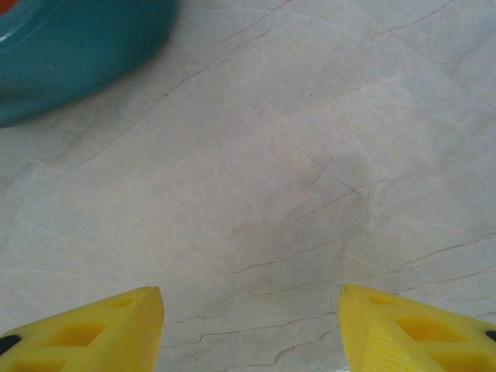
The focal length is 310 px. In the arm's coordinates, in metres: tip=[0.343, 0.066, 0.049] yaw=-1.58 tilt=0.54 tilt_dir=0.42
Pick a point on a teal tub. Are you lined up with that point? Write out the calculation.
Teal tub: pixel (64, 48)
Spot straight below the gripper: (270, 271)
Gap right in the image ≈ -0.059 m
Gap up in the image ≈ 0.082 m
Image right, in the arm's axes = (cos(yaw), sin(yaw)) = (cos(-1.58), sin(-1.58)) = (-0.009, -1.000)
Image up, in the arm's axes = (-sin(yaw), cos(yaw)) = (1.000, -0.009)
Move = gap right × image right + gap up × image up = -0.059 × (-0.009, -1.000) + 0.082 × (1.000, -0.009) = (0.083, 0.058) m
Goal = tip + move = (0.343, 0.066) + (0.083, 0.058) = (0.426, 0.124) m
Distance to move = √(0.083² + 0.058²) = 0.101 m
Lined up (within 0.02 m)? 0.101 ≥ 0.02, so no
